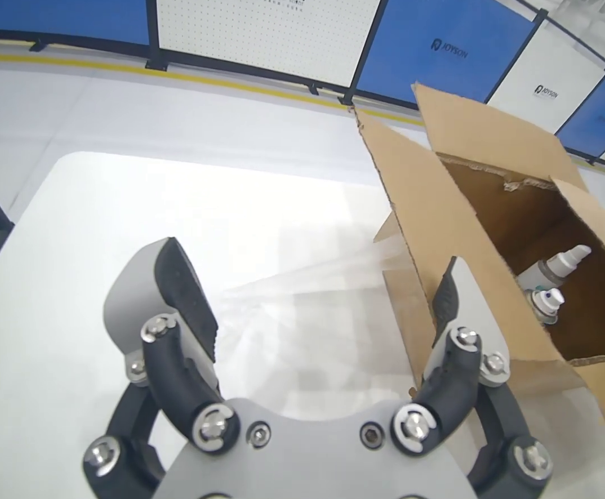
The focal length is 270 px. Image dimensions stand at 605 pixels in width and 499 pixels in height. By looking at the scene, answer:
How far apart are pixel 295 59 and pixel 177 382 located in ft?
7.960

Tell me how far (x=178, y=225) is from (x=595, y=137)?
5.093 metres

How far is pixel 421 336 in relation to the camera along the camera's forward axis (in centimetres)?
28.6

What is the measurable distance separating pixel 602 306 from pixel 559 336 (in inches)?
2.96

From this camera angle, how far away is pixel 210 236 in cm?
34.8

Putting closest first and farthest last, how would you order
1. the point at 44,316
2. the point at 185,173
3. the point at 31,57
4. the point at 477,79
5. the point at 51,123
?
the point at 44,316
the point at 185,173
the point at 51,123
the point at 31,57
the point at 477,79

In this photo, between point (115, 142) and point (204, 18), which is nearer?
point (115, 142)

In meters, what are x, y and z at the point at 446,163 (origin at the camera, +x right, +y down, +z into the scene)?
(0.166, -0.099, 0.298)

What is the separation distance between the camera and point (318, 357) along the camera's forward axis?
28.7cm

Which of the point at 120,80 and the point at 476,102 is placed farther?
the point at 120,80

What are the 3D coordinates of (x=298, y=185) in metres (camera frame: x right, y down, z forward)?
(-0.005, -0.108, 0.454)

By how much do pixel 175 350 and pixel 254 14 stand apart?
7.594 ft

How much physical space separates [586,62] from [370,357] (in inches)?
155.15

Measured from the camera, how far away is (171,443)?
8.51 inches

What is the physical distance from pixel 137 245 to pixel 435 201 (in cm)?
31.8

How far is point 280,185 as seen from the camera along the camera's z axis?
0.444 m

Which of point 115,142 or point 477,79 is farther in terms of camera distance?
point 477,79

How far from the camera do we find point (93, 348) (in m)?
0.243

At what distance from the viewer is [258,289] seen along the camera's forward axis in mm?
320

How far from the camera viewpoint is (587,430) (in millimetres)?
302

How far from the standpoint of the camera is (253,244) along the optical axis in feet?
1.176

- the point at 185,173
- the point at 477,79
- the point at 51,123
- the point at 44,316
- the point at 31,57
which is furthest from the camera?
the point at 477,79

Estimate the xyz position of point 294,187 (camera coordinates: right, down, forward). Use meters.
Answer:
(-0.012, -0.105, 0.450)
